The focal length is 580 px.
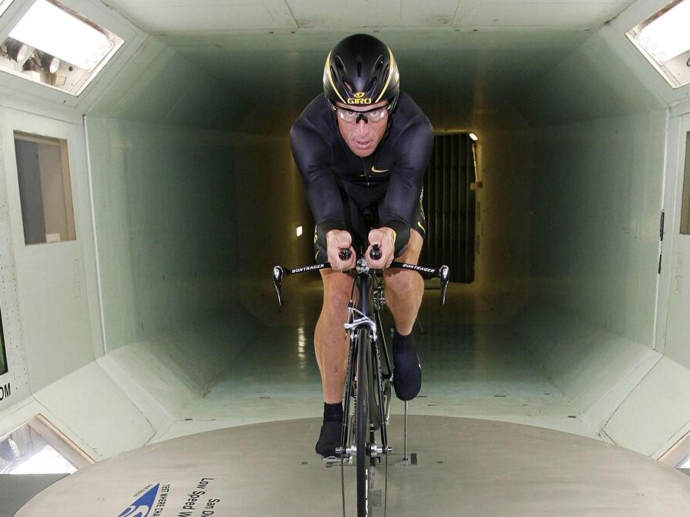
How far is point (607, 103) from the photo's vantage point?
4517 mm

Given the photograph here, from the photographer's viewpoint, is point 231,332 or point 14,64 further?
point 231,332

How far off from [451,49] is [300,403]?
9.70ft

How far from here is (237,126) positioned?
728cm

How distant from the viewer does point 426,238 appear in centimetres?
1246

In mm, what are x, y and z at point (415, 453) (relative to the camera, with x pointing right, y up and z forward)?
(318, -869, 2576)

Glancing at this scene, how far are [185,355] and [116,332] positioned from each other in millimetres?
845

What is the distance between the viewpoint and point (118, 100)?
425 centimetres

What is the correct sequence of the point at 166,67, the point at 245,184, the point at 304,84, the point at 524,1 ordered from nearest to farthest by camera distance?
the point at 524,1
the point at 166,67
the point at 304,84
the point at 245,184

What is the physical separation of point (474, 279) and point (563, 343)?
6.34 metres

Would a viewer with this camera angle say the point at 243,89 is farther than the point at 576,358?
Yes

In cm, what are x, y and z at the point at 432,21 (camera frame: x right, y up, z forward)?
(56, 150, 364)

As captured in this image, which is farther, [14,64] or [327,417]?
[14,64]

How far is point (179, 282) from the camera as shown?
18.4 ft

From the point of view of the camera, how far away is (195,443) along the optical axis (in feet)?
9.08

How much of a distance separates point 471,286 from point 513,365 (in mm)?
5164

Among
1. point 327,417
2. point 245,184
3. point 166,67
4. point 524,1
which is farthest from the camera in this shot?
point 245,184

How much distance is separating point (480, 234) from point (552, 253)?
167 inches

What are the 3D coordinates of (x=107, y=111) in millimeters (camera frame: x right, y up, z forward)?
(-1710, 1064, 4296)

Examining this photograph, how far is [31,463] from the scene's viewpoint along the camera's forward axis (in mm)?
3095

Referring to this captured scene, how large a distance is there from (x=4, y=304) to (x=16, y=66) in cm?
129

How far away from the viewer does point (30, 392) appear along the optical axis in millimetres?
3426

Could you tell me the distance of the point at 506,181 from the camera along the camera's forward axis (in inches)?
329
